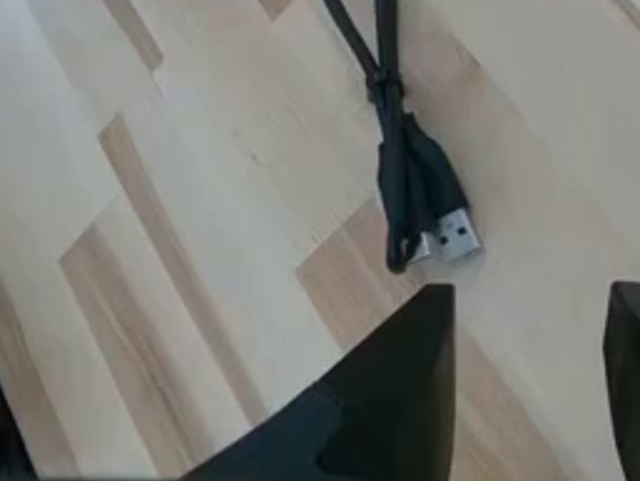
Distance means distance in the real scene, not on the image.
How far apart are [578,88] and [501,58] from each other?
26mm

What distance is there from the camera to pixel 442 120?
0.23 meters

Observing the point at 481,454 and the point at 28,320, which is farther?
the point at 28,320

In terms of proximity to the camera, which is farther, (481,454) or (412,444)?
(481,454)

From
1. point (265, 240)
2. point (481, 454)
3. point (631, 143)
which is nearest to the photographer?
point (631, 143)

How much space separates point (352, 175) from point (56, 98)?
0.15 metres

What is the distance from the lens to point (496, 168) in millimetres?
223

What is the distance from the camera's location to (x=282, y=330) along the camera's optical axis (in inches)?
10.42

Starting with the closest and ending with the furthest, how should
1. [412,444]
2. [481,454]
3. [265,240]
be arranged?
[412,444] < [481,454] < [265,240]

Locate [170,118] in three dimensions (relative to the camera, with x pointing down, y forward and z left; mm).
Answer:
(-45, 302, 52)

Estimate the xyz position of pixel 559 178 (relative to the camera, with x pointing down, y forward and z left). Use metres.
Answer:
(-0.017, 0.212, -0.065)

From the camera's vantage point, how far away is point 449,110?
0.768 feet

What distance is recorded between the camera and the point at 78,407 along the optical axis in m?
0.32

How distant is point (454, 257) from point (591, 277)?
4.1 centimetres

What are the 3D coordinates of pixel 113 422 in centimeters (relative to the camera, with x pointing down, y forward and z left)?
(6.4, 30.7, 7.1)

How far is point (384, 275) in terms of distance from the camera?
243 mm

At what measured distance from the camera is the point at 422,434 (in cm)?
7.1

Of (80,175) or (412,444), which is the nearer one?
(412,444)

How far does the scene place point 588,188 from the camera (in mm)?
207

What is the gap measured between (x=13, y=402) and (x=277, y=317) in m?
0.13

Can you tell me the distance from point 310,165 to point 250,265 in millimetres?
39

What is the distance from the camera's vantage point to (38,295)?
1.105ft

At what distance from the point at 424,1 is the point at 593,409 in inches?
5.10
